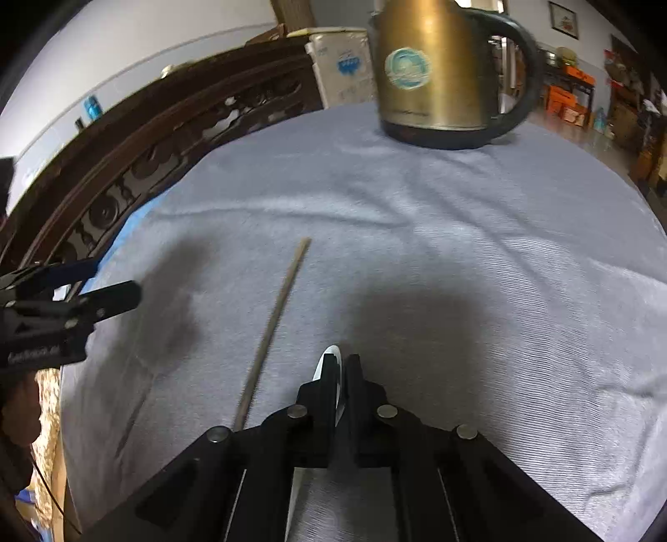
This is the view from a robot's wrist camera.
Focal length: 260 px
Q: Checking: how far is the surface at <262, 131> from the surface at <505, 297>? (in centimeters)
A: approximately 45.9 centimetres
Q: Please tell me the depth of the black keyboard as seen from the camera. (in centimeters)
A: I can't answer that: there isn't a black keyboard in the photo.
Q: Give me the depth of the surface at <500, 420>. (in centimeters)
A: approximately 9.7 centimetres
